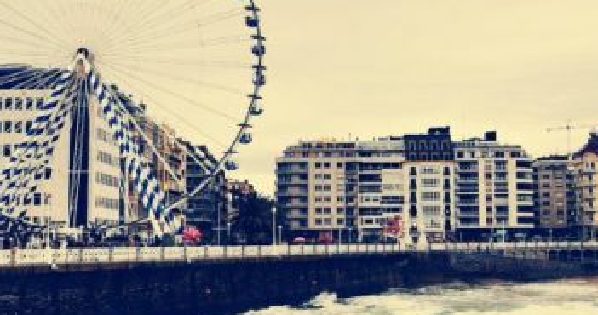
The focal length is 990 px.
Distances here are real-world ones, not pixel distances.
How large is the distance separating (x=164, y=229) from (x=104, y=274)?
6171 millimetres

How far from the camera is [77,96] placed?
208 ft

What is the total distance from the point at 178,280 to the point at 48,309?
16.5m

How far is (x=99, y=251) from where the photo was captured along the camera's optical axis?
64712mm

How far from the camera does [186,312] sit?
7413 cm

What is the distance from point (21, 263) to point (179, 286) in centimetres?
1906

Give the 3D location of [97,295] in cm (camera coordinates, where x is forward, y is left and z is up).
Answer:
(6374, 1296, -889)

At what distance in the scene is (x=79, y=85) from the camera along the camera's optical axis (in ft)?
203

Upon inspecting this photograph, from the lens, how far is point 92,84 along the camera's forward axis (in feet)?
202

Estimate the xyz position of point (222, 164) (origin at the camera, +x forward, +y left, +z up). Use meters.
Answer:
(65.66, 5.10, -0.45)

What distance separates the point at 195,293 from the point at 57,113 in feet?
64.8

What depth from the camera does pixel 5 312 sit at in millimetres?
54087

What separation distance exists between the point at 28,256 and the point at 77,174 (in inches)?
452

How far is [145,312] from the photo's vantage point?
227 feet

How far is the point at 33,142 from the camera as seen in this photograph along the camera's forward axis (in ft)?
203

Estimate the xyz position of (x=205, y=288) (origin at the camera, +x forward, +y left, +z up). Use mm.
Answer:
(77122, 7306, -10220)

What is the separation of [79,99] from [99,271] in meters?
11.2

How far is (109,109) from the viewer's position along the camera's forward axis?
62.8 meters
